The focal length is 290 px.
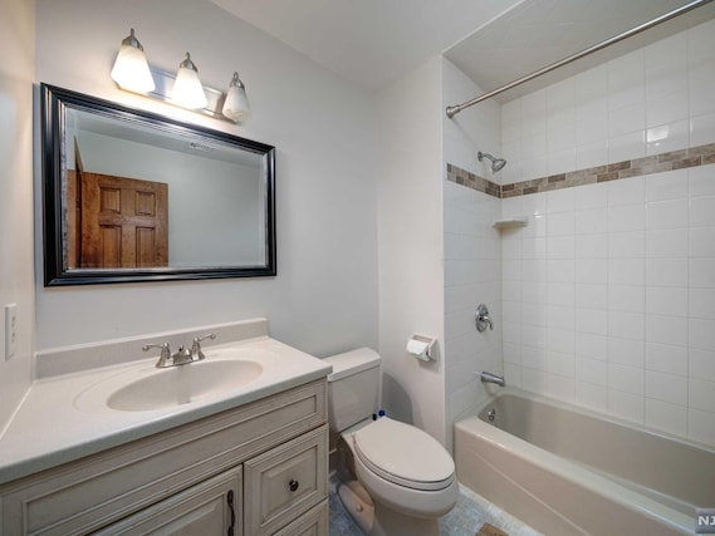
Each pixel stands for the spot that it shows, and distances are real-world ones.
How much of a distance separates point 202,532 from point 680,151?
252 centimetres

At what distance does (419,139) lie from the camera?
169 cm

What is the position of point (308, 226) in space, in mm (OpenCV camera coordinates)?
(-268, -226, 1570)

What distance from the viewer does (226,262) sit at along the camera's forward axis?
4.21 feet

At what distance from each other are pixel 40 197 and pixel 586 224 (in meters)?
2.53

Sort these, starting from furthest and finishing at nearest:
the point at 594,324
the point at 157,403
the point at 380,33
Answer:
the point at 594,324
the point at 380,33
the point at 157,403

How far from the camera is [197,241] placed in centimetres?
122

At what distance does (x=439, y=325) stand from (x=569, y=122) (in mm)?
1504

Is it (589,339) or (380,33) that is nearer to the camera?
(380,33)

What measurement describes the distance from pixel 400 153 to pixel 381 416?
1539 millimetres

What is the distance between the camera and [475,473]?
1.55 m

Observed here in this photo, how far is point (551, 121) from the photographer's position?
1865 millimetres

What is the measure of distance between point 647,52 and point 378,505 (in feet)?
8.65

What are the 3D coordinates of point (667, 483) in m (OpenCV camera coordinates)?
(1.56, 1.09, 1.47)

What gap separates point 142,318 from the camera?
1087 mm

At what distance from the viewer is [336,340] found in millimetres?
1692

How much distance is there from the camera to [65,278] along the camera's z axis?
936 millimetres

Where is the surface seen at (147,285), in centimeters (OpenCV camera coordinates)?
(-81, 7, 110)

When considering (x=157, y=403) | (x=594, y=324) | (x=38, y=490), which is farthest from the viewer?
(x=594, y=324)

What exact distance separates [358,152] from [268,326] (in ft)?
3.88

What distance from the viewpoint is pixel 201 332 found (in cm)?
120

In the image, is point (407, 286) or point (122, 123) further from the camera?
point (407, 286)

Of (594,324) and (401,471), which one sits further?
(594,324)
